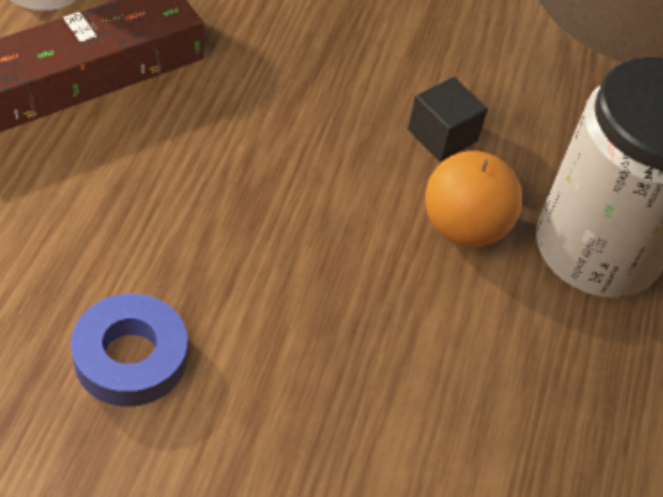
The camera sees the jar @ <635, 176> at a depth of 0.657 m.
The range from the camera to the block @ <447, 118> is 0.787 m.
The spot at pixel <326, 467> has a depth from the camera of 0.663 m.
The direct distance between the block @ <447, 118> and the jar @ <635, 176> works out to 0.169 m.
